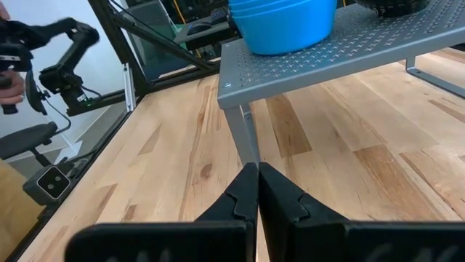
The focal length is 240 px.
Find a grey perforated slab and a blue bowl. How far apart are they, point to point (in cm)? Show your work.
Grey perforated slab: pixel (370, 42), depth ≈ 21.5 cm
Blue bowl: pixel (280, 31), depth ≈ 22.0 cm
Gap across the image ≈ 8.3 cm
Depth gap = 22.0 − 21.5 = 0.5 cm
Straight-line distance = √(gap across the image² + depth gap²) = √(8.3² + 0.5²) = 8.3 cm
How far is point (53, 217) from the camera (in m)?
0.359
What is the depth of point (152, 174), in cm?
38.2
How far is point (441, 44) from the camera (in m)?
0.188
